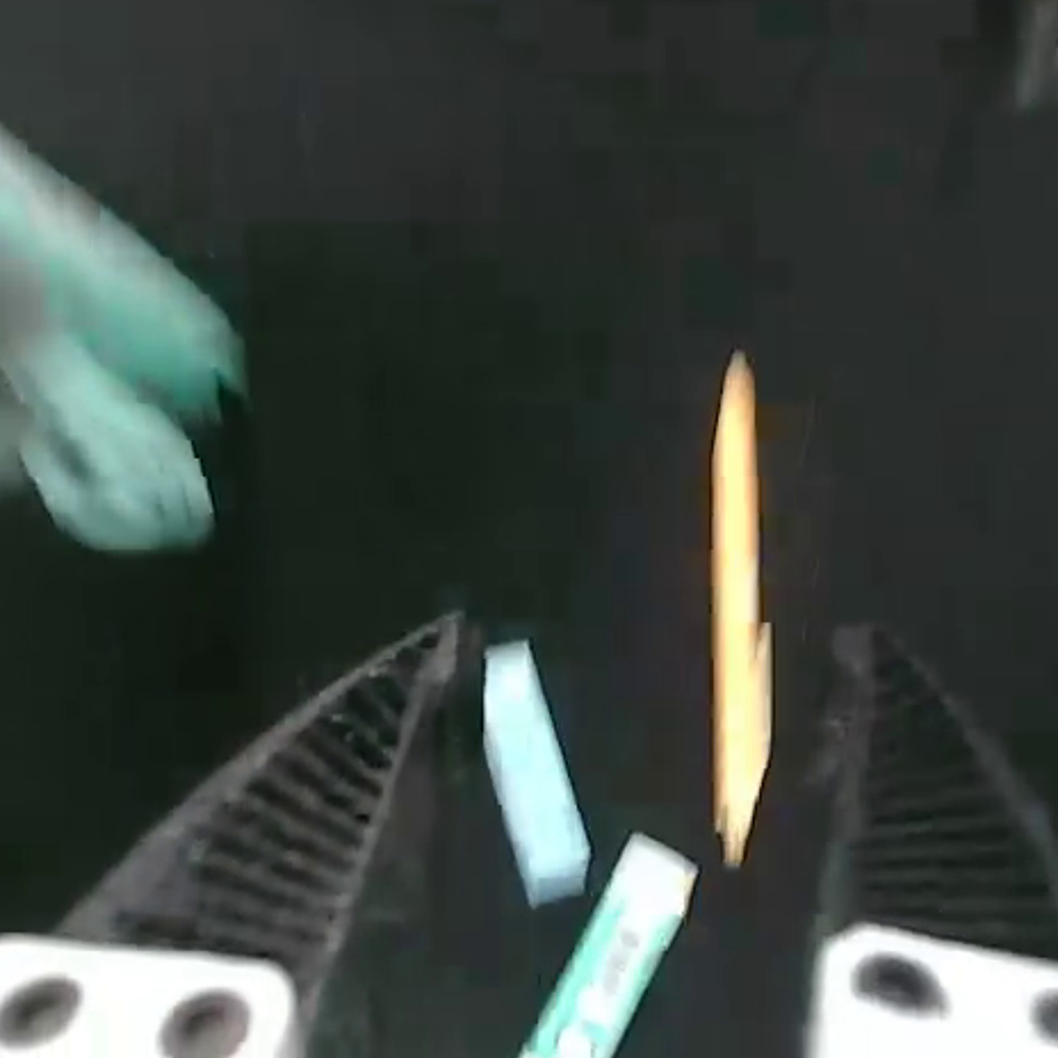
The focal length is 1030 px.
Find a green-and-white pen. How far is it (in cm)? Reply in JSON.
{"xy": [607, 972], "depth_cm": 28.1}
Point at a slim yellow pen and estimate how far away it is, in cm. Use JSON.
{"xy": [737, 584], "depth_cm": 31.6}
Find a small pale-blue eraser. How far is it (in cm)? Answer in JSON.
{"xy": [532, 771], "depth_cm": 29.1}
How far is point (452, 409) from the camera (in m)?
0.315
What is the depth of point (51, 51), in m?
0.326
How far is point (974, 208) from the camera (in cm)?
37.4
